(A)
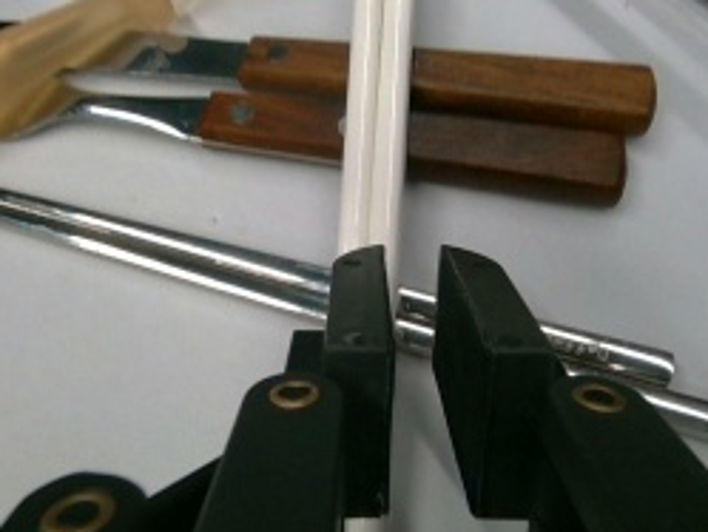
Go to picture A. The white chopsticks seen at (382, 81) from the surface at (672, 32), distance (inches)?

3 inches

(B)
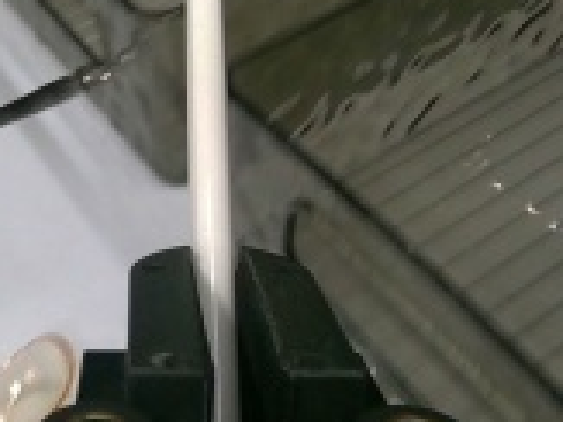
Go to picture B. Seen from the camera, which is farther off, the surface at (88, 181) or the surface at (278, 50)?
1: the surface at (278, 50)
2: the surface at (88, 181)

2: the surface at (88, 181)

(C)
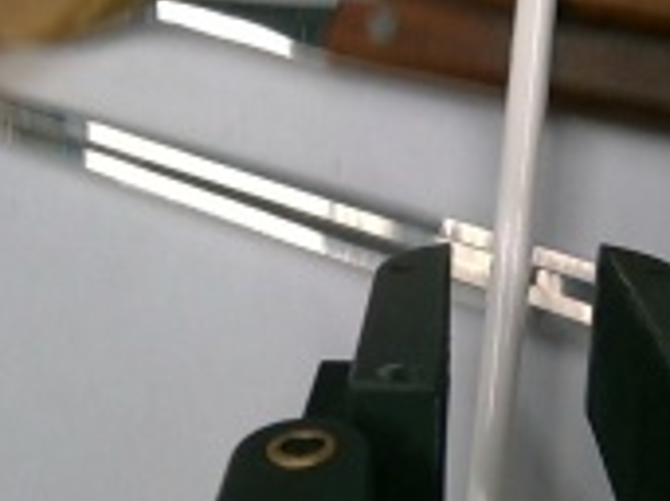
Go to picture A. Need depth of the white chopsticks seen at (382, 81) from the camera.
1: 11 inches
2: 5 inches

2: 5 inches

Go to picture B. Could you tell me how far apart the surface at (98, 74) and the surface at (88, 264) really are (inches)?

3 inches

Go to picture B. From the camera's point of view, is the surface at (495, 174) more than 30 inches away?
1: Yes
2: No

2: No

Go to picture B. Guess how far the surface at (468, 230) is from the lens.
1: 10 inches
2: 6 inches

1: 10 inches

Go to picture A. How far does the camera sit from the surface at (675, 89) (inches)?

6 inches

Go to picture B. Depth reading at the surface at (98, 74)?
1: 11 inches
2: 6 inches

1: 11 inches

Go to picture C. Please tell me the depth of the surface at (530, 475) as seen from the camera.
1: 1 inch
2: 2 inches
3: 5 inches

3: 5 inches

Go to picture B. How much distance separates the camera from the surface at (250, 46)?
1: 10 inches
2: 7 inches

1: 10 inches

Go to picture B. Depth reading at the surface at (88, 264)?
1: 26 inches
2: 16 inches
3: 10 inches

3: 10 inches

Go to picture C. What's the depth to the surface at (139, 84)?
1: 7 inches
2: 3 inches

1: 7 inches

